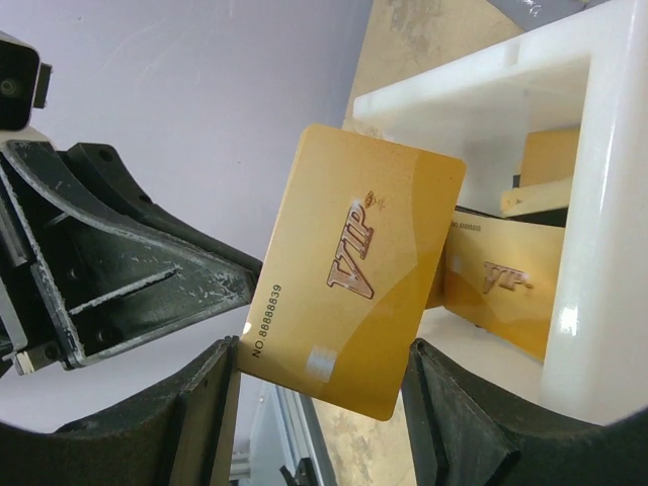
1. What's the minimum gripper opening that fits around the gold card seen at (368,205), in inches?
2.0 in
